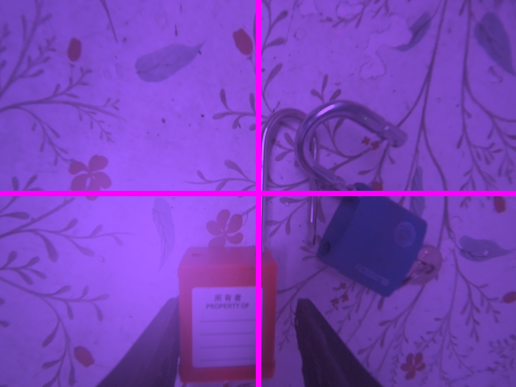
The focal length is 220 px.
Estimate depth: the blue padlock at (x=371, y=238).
0.096 meters.
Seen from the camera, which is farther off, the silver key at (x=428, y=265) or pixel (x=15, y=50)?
The silver key at (x=428, y=265).
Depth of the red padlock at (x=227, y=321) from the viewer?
0.083 meters.
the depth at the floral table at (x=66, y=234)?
0.090 meters.
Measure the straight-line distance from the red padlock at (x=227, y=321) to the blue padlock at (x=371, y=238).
0.067 meters.
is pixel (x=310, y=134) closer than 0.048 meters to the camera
Nope.
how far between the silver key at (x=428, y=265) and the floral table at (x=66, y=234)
0.174 meters.
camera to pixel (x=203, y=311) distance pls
0.081 meters.
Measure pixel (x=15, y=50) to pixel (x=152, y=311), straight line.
0.119 meters.
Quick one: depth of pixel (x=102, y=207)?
0.091 meters.
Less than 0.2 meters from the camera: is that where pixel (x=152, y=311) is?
Yep.
